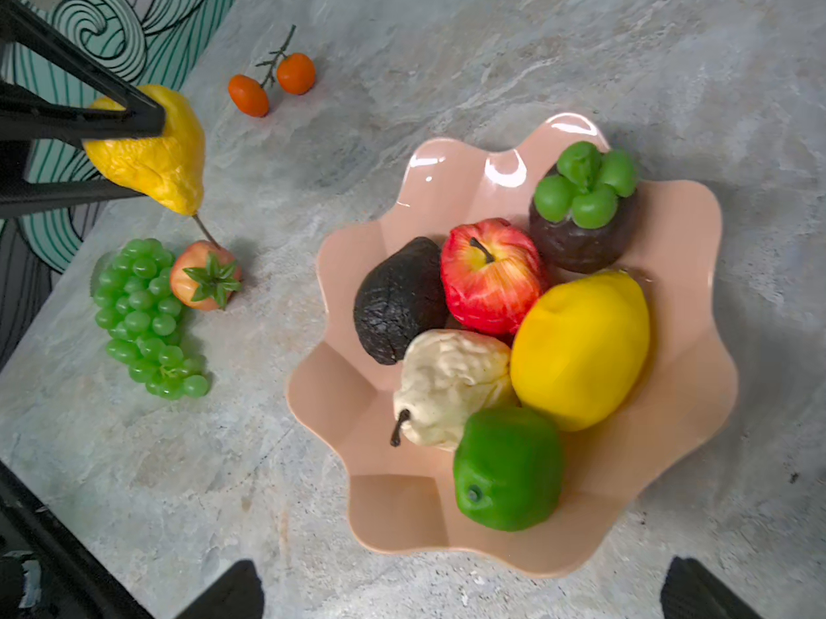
Is the shortest distance from the fruit bowl at column 463, row 184 to the gripper's pointing ray greater than 2 cm?
1: Yes 2: No
Answer: 1
Would a 17 cm advance along the gripper axis move the fingertips beyond the level of the fruit bowl at column 463, row 184?
1: No 2: Yes
Answer: 1
Determine if the fruit bowl at column 463, row 184 sits right or left of the wrinkled yellow fruit at column 159, row 165 in the picture.
1: right 2: left
Answer: 1
